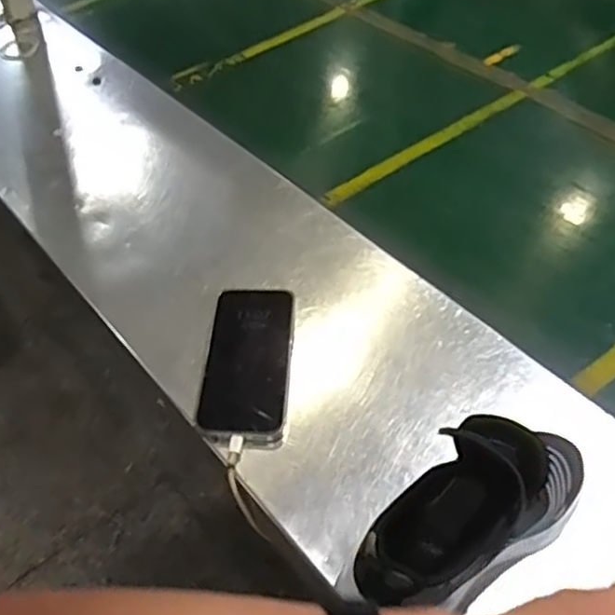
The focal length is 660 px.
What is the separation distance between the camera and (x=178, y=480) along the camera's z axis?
1.230 metres

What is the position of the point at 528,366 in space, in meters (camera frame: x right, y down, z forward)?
(0.183, 0.054, 0.577)

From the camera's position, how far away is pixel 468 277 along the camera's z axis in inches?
30.38

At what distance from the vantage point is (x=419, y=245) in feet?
2.528

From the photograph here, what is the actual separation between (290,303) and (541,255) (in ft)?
1.035

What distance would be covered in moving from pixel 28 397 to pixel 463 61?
99.5 cm

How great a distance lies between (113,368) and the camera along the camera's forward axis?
1.329 m

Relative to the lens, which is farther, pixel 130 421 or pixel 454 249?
pixel 130 421

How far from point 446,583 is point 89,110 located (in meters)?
0.702

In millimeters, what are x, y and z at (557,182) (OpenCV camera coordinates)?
(273, -133, 785)

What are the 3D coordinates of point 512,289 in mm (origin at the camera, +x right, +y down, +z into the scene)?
(224, -14, 767)

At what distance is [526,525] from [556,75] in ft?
2.115

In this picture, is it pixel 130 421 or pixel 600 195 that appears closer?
pixel 600 195

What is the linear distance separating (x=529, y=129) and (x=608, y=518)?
476 millimetres

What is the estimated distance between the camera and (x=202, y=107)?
3.066 ft

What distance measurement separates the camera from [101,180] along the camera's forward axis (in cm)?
78.2

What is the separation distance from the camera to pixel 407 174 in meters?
0.772

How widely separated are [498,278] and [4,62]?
71.6 centimetres

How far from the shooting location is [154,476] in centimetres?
122.6

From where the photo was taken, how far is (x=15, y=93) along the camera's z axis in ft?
2.961
